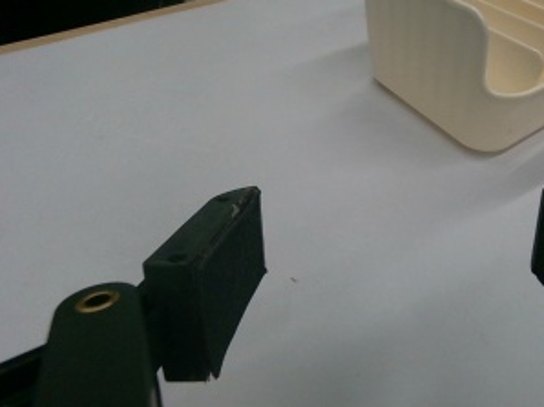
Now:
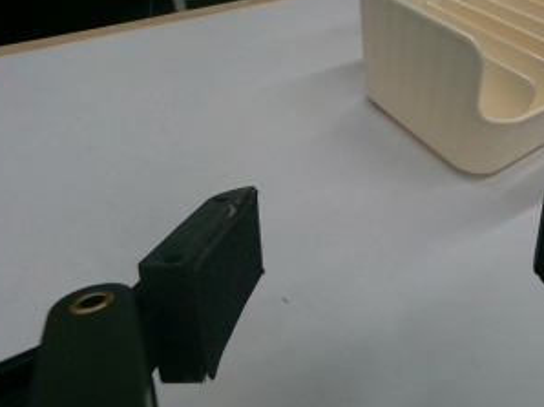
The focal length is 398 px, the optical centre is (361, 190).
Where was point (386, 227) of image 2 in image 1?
[393, 207]
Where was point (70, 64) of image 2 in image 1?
[80, 58]
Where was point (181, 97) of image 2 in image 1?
[189, 86]
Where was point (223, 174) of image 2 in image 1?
[231, 159]
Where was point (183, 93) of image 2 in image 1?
[190, 82]
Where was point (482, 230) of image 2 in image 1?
[491, 208]
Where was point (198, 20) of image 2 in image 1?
[203, 10]
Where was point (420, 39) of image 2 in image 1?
[424, 15]
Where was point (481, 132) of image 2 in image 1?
[488, 108]
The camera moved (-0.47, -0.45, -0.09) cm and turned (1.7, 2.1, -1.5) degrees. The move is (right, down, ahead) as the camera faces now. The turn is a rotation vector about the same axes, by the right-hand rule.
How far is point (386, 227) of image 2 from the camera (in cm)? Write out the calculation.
Match in image 1: (393, 207)
Lens distortion: small
Corrected for the turn = (393, 207) rotated by (-1.7, -2.1, 1.5) degrees = (378, 219)
Parallax in x = 378 − 386 = -8 px, too small to triangulate
Estimated depth ≈ 23.0 cm
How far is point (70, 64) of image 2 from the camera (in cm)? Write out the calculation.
Match in image 1: (80, 58)
Lens distortion: small
Corrected for the turn = (80, 58) rotated by (-1.7, -2.1, 1.5) degrees = (64, 60)
Parallax in x = 64 − 70 = -6 px, too small to triangulate
Estimated depth ≈ 35.1 cm
